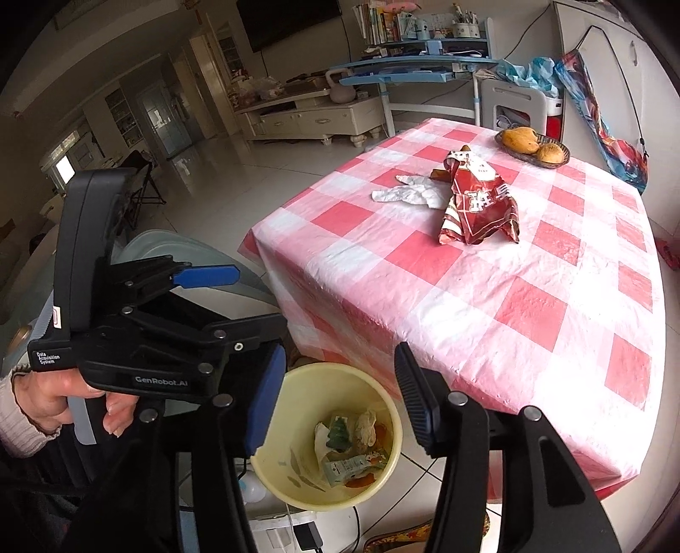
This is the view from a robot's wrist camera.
At which pixel can you see a yellow trash bin, and how far away, in centimetres? Answer: column 297, row 480, 33.1 cm
What depth does the camera see the point at column 254, row 299 at? Tell me briefly. Answer: 53.5 cm, roughly.
Find a crumpled white tissue. Give the pixel, then the depth in centimetres. Answer: column 408, row 193, 27.9 cm
So how far is the point at column 280, row 287 from the point at column 448, row 203? Tell me briefly. Answer: About 24.7 cm, straight-line.
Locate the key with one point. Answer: I don't see the key anywhere in the frame.
Give a pixel on the blue desk, and its distance along the optical axis in centimetres. Answer: column 408, row 72, 79.4 cm
